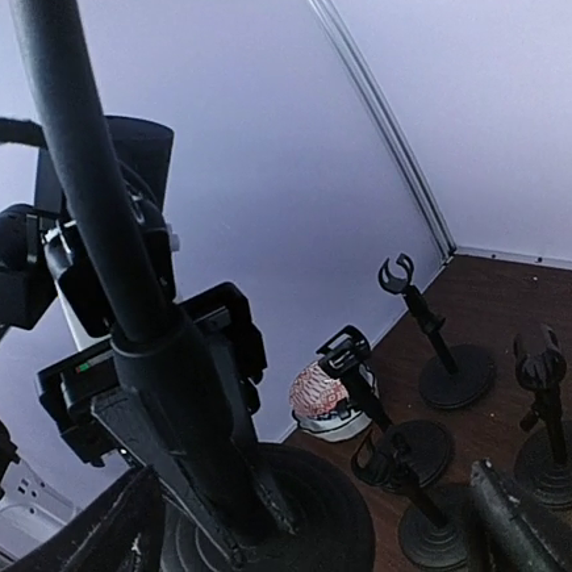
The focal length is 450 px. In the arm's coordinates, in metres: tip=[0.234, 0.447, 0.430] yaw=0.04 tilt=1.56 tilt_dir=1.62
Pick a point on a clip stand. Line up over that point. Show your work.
Clip stand: at (563, 463)
Going straight down, the gripper lands: below the picture
Gap right in the picture ~ 0.099 m
Gap up in the picture ~ 0.203 m
Picture right, in the arm's axes = (cos(yaw), sin(yaw)) = (cos(0.04), sin(0.04)) = (0.999, 0.040)
Picture up, in the arm's axes = (-sin(yaw), cos(yaw)) = (-0.040, 0.999)
Move = gap right * picture right + gap up * picture up = 0.099 * (0.999, 0.040) + 0.203 * (-0.040, 0.999) = (0.091, 0.207) m
New position = tip + move = (0.234, 0.447) + (0.091, 0.207) = (0.325, 0.654) m
Length of the move = sqrt(0.091**2 + 0.207**2) = 0.226 m
Lined up before the move (within 0.02 m)? 0.226 >= 0.02, so no
